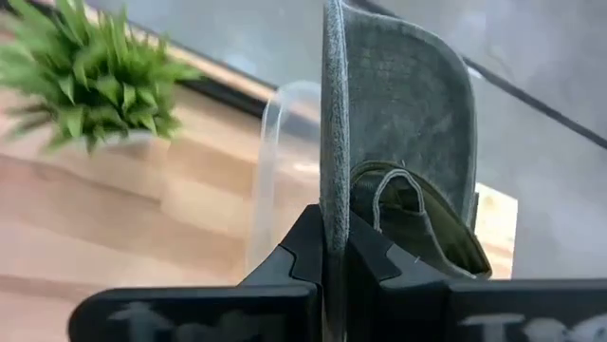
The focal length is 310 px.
Would the point at (557, 264) be farther from the viewpoint than the point at (227, 72)?
Answer: yes
Looking at this photo, would you say the point at (454, 231) is nearer to the camera than the point at (584, 199)?
Answer: yes
The point at (450, 87) or the point at (145, 192), which one's closer?
Answer: the point at (450, 87)
Tell me the distance between the camera and the point at (439, 123). Give it in cm.
Answer: 18.8 cm
